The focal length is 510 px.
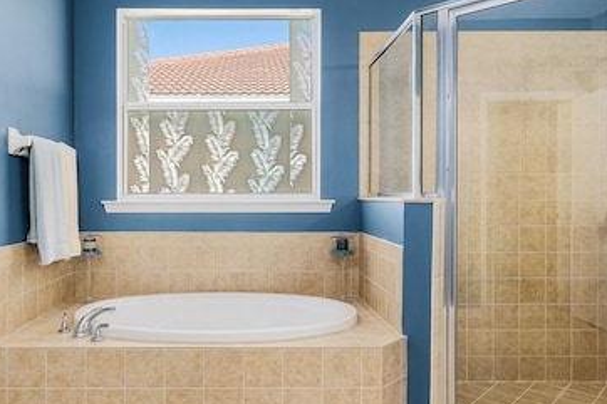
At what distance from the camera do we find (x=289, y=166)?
10.4ft

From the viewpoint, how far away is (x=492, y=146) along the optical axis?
2260 millimetres

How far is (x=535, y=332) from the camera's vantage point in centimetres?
225

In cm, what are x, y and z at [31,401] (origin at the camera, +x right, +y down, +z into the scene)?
(-110, 81, 199)

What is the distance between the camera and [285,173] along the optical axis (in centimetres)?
316

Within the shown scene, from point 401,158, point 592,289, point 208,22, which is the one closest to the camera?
point 592,289

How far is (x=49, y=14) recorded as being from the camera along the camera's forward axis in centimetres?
258

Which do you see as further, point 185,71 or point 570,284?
point 185,71

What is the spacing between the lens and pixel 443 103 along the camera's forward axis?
227 cm

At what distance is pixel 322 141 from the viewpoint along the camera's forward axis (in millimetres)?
3110

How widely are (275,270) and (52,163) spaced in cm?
140

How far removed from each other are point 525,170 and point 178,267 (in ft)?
6.34

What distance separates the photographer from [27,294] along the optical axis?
2.33 m

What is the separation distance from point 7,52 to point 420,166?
1.89 meters

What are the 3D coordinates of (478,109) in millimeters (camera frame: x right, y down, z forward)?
(749, -401, 2269)

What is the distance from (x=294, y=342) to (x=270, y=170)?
1.30m

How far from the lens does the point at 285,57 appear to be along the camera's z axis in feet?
10.3

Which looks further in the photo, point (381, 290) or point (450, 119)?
point (381, 290)

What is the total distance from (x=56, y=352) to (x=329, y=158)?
1828mm

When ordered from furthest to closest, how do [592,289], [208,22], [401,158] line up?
[208,22] > [401,158] > [592,289]

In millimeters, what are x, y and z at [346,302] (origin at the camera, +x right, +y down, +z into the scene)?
(235, 575, 2968)

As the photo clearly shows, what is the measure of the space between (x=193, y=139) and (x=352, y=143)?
978 mm

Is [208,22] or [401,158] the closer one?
[401,158]
